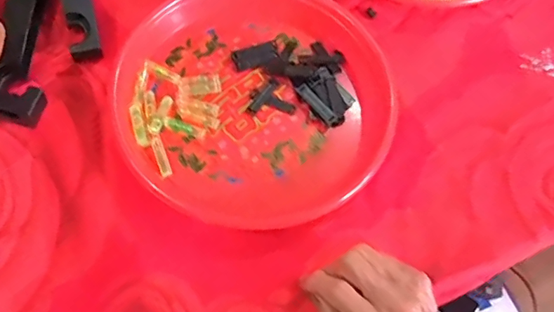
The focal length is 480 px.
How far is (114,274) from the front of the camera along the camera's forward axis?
385 millimetres

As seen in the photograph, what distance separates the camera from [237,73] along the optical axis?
0.471 meters

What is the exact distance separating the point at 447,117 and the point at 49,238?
0.386 metres

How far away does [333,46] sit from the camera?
0.491m

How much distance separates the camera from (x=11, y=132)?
42.6 cm

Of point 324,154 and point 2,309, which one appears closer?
point 2,309

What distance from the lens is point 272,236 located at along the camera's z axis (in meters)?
0.410

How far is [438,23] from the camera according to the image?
522mm

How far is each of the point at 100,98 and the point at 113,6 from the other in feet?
0.370

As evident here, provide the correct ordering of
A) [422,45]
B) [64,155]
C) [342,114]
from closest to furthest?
[64,155]
[342,114]
[422,45]

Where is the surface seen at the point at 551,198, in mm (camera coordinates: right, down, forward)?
(243, 39, 466)

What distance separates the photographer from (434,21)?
0.522 m

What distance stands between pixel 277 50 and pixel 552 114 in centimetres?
27.1

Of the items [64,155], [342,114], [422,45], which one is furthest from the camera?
[422,45]

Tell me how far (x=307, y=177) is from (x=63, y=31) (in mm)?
287

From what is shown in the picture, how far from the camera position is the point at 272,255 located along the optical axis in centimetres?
40.5

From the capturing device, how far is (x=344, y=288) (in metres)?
0.361

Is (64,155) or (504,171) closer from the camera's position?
(64,155)

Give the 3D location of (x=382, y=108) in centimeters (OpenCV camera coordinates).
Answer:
(9.2, -4.2, 44.9)

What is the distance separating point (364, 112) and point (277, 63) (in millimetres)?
96

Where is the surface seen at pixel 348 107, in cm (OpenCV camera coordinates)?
(6.5, -4.5, 46.5)

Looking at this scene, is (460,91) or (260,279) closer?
(260,279)

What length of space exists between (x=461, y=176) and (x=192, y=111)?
0.830 feet
